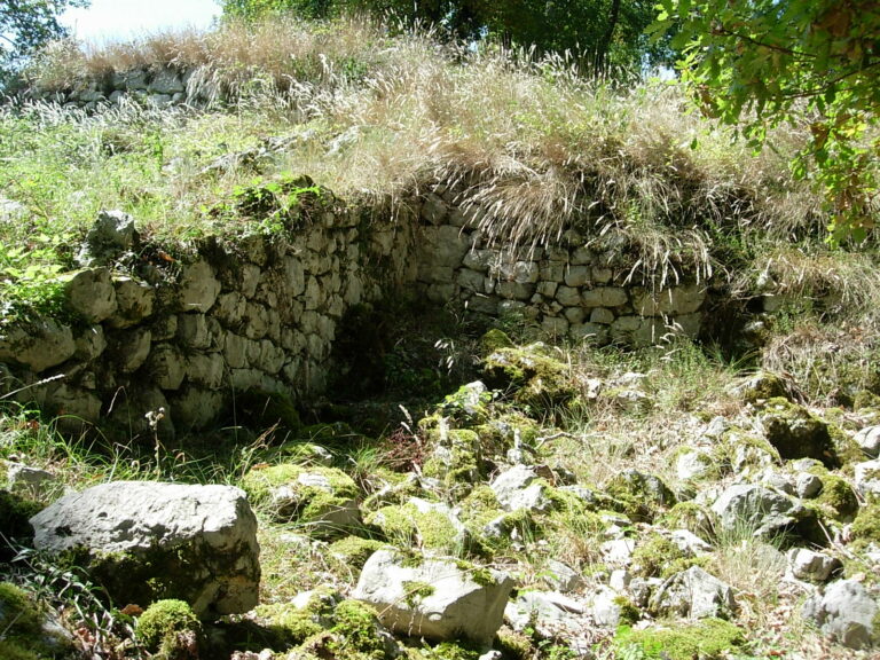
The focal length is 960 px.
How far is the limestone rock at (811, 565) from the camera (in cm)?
412.0
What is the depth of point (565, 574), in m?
3.640
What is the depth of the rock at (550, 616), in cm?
378.0
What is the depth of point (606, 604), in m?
3.337
